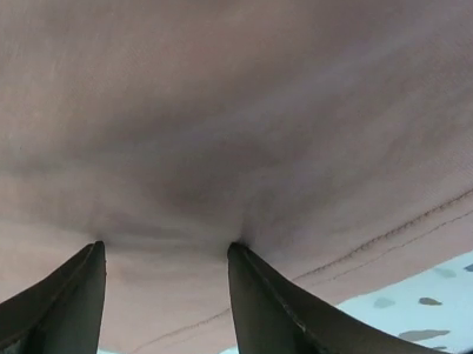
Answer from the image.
how far is the hand from the cloth located at (21, 85) at the finger tips
Tell me briefly.
Looks like 2.8 inches.
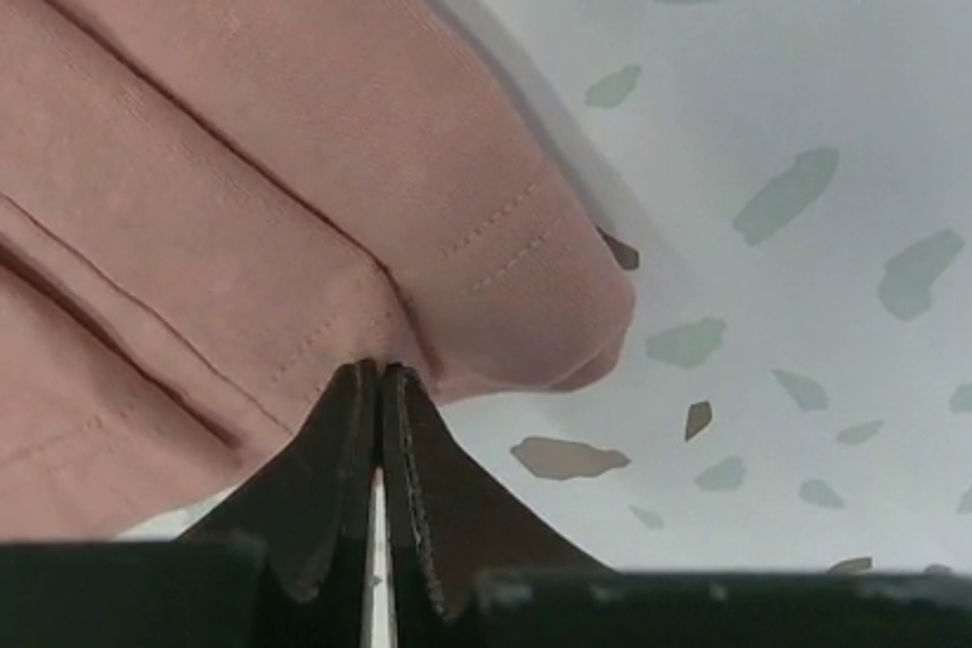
how far is the hand from the pink cloth located at (34, 145) at the finger tips
Tell me briefly.
Looks like 2.6 inches.
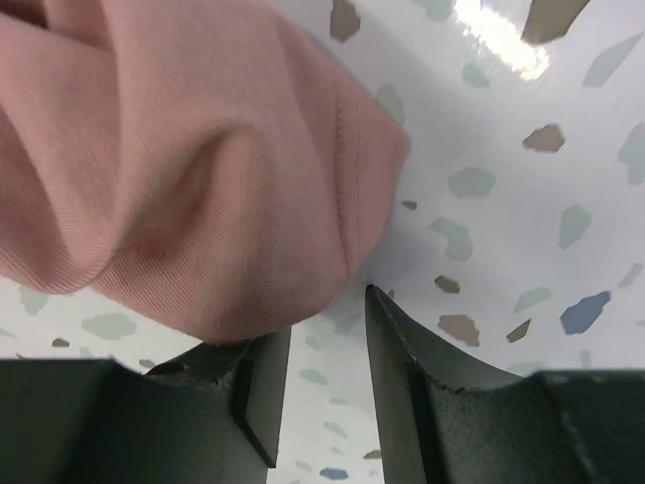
how far is the hand from the pink cloth located at (198, 170) at the finger tips
Tell me briefly.
Looks like 3.1 inches.
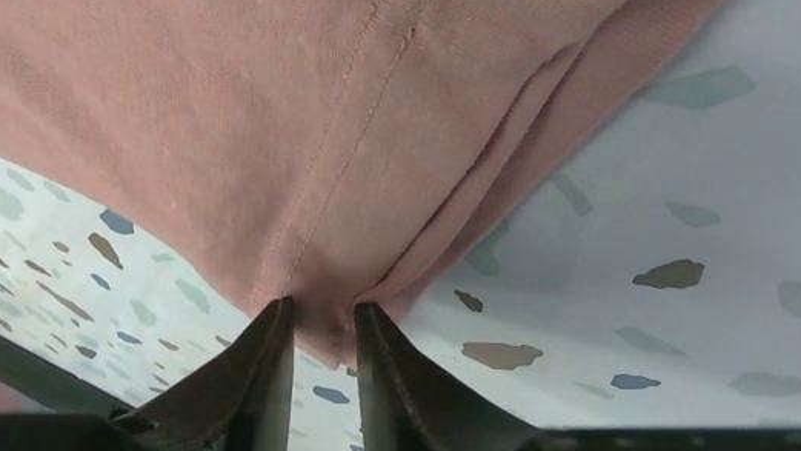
how far is the hand from the cloth located at (314, 68) at the finger tips
Tell me briefly.
Looks like 2.6 inches.
